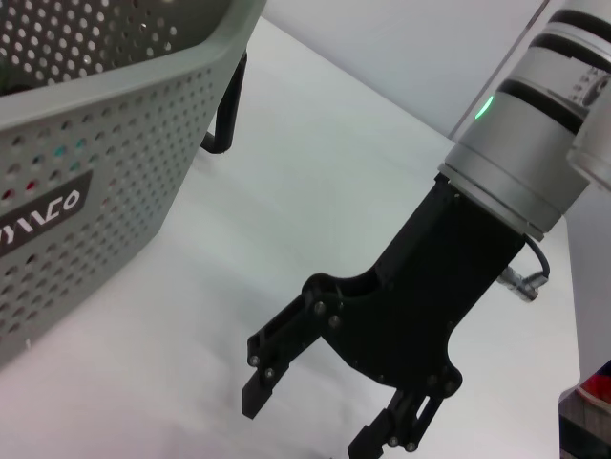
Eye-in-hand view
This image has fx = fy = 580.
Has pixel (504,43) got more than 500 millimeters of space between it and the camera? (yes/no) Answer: yes
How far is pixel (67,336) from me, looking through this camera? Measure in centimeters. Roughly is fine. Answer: approx. 30 centimeters
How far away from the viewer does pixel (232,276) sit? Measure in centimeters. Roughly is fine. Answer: approx. 39 centimeters
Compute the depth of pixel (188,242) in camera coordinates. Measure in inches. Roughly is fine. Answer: approx. 16 inches
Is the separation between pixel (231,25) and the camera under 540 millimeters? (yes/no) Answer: yes
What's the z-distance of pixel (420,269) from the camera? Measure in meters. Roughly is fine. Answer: approx. 0.24 meters
